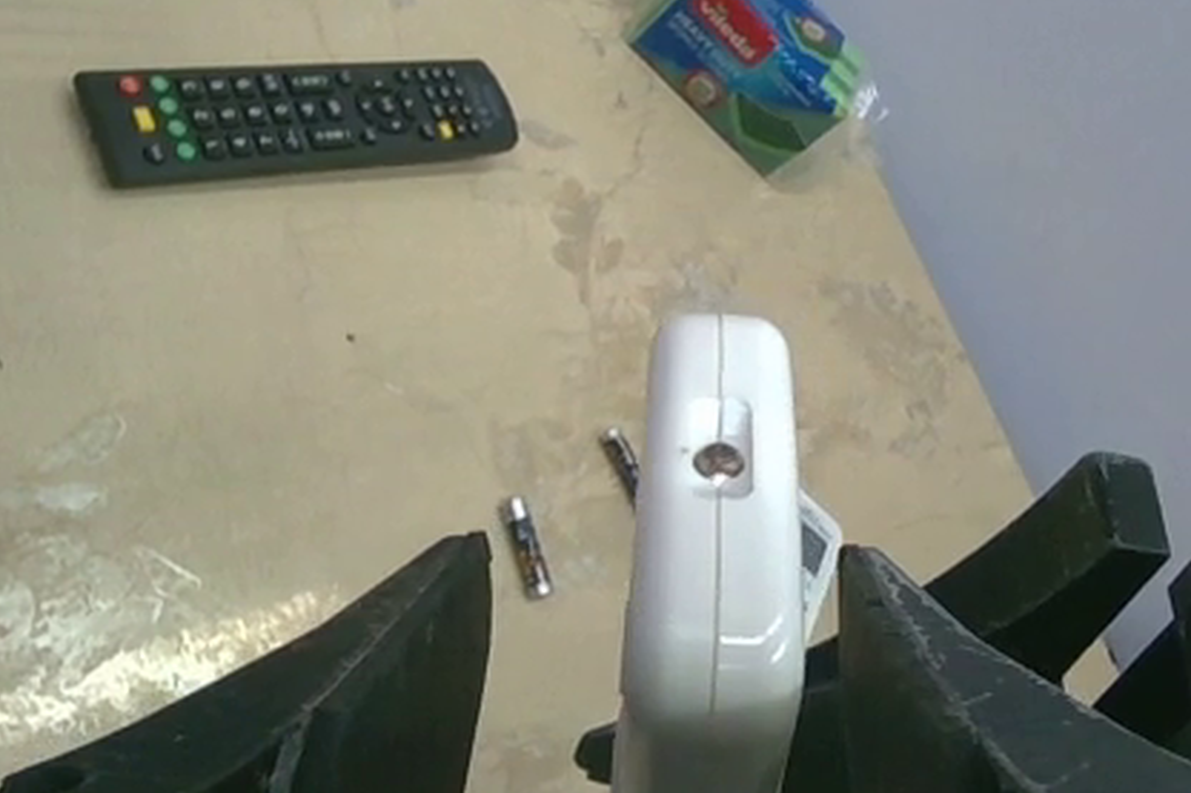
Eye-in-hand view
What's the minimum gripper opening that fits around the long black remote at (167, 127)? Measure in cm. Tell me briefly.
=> To fit around the long black remote at (167, 127), the fingers should spread 4.6 cm.
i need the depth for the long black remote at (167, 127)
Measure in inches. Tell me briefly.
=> The distance between the lens and the long black remote at (167, 127) is 16.6 in.
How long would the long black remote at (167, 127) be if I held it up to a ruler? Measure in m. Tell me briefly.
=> At full length, the long black remote at (167, 127) measures close to 0.180 m.
